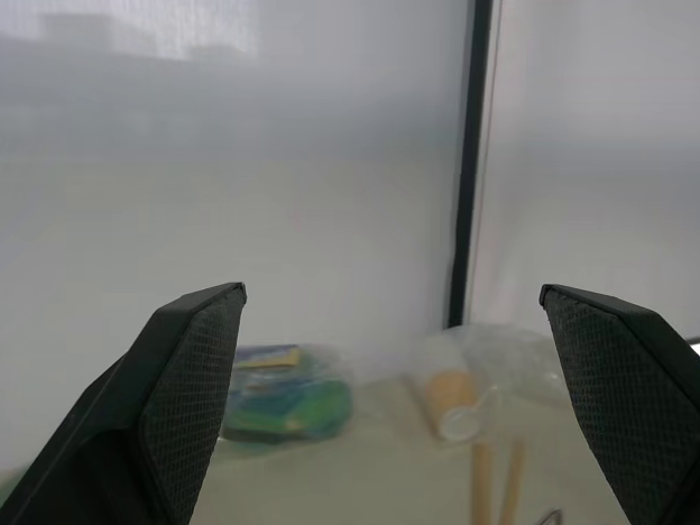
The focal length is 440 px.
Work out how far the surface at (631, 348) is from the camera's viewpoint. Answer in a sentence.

Seen from the camera, the surface at (631, 348) lies at a depth of 7.2 cm.

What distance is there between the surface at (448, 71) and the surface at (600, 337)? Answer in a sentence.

The vector from the surface at (448, 71) to the surface at (600, 337) has a length of 83.3 cm.

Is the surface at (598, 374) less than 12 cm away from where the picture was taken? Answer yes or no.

yes

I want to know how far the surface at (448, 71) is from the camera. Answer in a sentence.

The distance from the camera to the surface at (448, 71) is 81.5 cm.

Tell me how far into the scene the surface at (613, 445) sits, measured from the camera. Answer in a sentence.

In camera coordinates, the surface at (613, 445) has a depth of 7.4 cm.

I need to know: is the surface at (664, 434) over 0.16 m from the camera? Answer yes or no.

no

